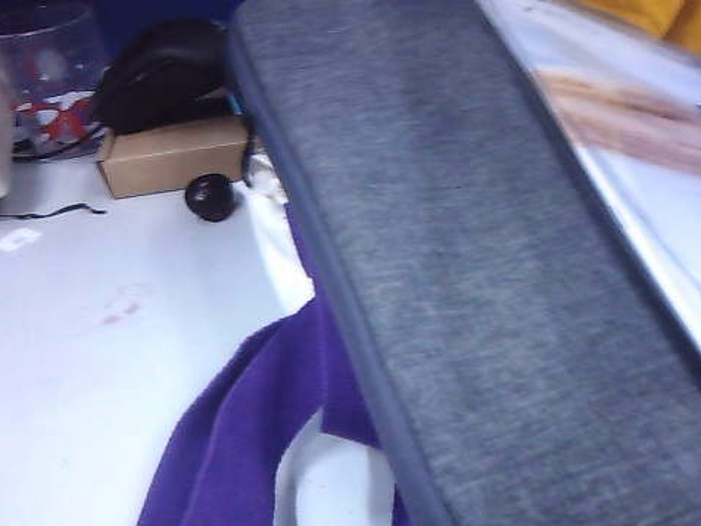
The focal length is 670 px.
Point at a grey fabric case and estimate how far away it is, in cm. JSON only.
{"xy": [541, 370], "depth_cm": 18.2}
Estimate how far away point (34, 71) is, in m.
0.481
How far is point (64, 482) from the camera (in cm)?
27.0
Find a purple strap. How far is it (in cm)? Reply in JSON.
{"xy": [209, 516], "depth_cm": 19.7}
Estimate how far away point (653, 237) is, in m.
0.188
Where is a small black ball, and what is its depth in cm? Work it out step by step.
Location: (212, 196)
Edge pixels: (184, 198), (234, 198)
Span in pixels = 234 - 184 = 50 px
Physical span: about 2.9 cm
Distance = focal length * physical span / span in pixels = 670 * 2.9 / 50 = 38.9 cm
